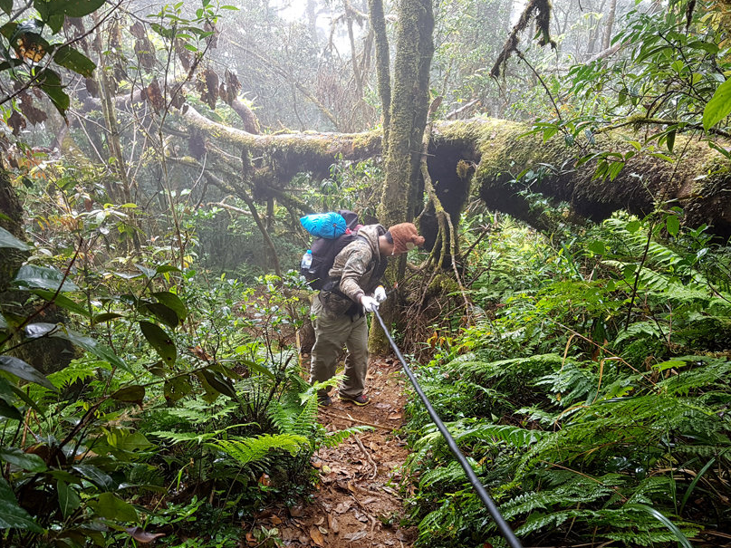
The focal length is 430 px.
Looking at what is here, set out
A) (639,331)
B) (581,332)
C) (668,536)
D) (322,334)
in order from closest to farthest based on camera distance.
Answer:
(668,536)
(639,331)
(581,332)
(322,334)

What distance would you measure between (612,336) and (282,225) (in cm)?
1136

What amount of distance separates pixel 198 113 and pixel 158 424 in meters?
10.7

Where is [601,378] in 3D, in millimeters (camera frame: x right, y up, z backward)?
(1462, -650, -2698)

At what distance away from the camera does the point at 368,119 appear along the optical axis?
1399cm

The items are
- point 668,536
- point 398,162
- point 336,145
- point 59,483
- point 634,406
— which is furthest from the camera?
point 336,145

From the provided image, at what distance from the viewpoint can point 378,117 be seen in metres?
14.6

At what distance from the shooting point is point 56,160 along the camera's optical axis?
595cm

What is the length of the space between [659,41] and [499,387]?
9.70ft

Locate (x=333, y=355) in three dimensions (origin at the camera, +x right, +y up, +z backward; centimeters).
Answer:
(-39, -101, -528)

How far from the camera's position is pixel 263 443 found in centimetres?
239

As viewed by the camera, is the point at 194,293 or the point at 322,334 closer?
the point at 194,293

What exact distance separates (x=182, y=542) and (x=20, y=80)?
251cm

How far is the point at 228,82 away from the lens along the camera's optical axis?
18.8 ft

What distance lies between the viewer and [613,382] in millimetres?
2567

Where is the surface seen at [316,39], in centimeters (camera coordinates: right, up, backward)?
(-263, 1238, -2376)

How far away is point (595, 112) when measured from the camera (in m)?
5.58

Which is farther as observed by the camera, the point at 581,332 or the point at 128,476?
the point at 581,332

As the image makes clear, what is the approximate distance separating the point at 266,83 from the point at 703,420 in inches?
822

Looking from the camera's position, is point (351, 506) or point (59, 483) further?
point (351, 506)

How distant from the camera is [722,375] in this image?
209cm

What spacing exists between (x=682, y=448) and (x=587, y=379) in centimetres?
89

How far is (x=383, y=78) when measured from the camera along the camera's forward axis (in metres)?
7.73
